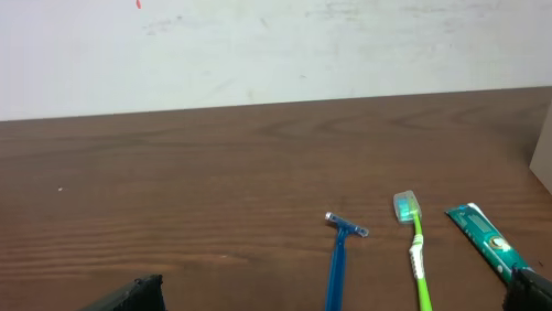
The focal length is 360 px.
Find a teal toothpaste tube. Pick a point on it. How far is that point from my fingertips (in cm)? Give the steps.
Where the fingertips would meet: pixel (323, 291), depth ≈ 9.5 cm
Teal toothpaste tube: pixel (487, 239), depth ≈ 31.8 cm
Forward = object depth − fingertip depth = 31.8 − 9.5 = 22.3 cm
Right of the fingertips ≈ 14.3 cm
Down from the fingertips ≈ 3.4 cm
Distance = √(forward² + right² + down²) = √(22.3² + 14.3² + 3.4²) = 26.7 cm
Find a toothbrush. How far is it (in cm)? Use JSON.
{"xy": [407, 207], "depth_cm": 35.9}
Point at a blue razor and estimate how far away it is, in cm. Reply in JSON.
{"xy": [348, 228], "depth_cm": 34.9}
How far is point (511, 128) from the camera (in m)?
0.522
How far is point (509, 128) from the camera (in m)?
0.522
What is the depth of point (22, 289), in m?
0.302
